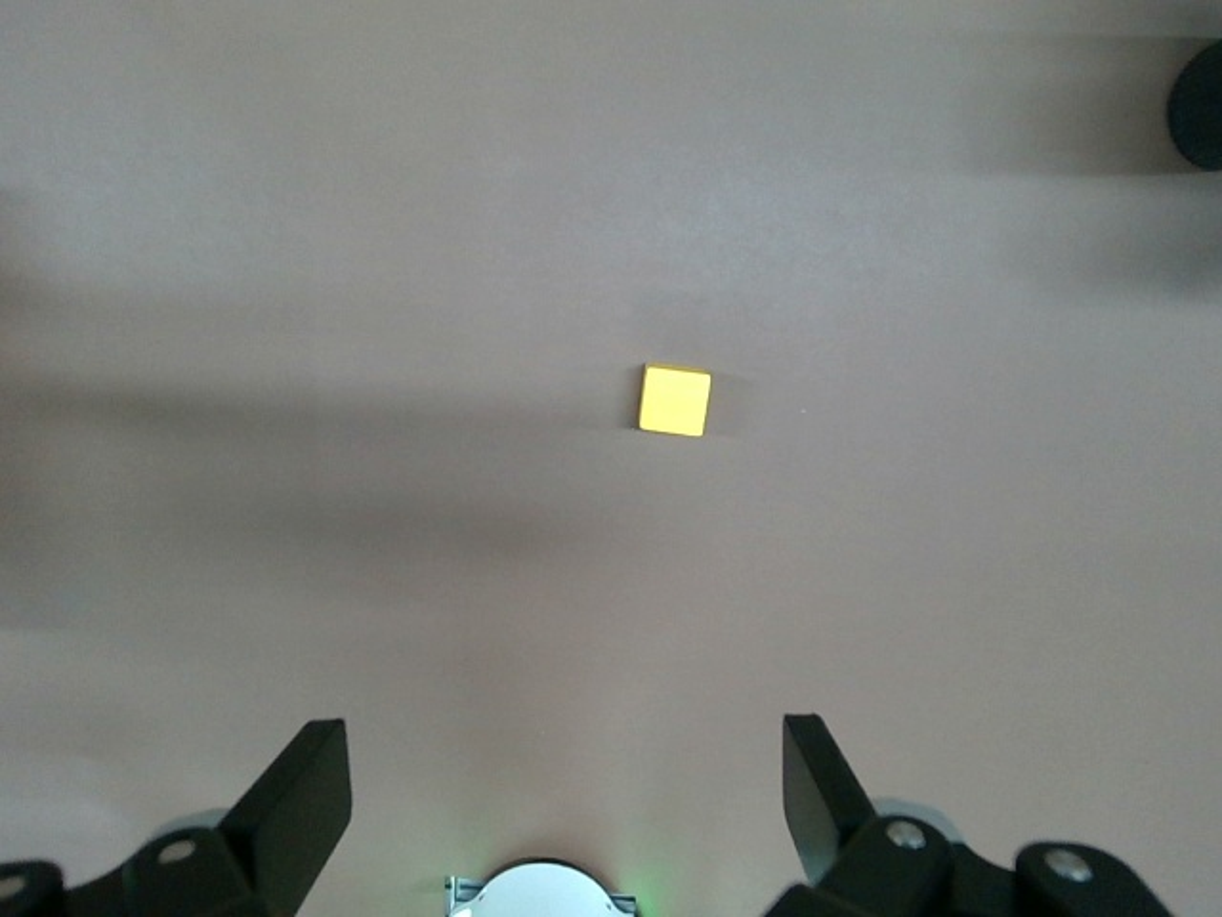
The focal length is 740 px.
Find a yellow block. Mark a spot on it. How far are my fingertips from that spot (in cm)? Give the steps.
Where the fingertips would meet: at (566, 730), depth: about 16.4 cm
Yellow block: at (676, 390), depth: about 56.9 cm
Forward = object depth - fingertip depth = 56.9 - 16.4 = 40.5 cm
Right of the fingertips: about 5.8 cm
Down from the fingertips: about -11.4 cm
Total distance = sqrt(forward^2 + right^2 + down^2) = sqrt(40.5^2 + 5.8^2 + (-11.4)^2) = 42.5 cm
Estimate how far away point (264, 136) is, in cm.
58.0
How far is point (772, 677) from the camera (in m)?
0.668
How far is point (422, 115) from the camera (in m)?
0.575
